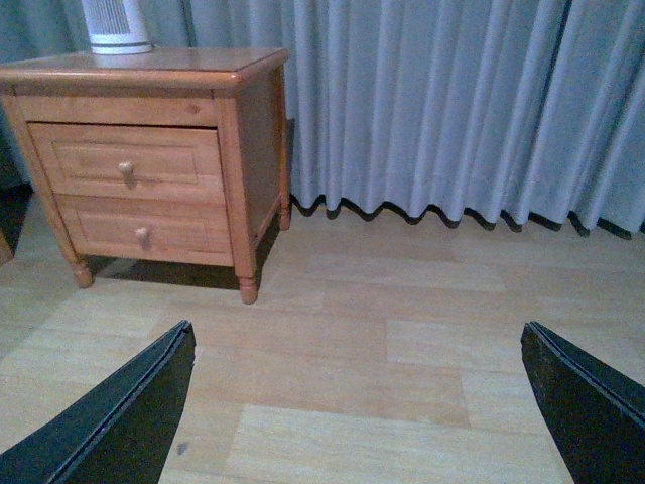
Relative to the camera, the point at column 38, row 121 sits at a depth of 74.7 cm.
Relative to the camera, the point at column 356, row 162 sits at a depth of 116.1 cm.
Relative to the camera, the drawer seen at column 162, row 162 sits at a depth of 76.2 cm.
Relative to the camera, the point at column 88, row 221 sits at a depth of 84.2 cm.
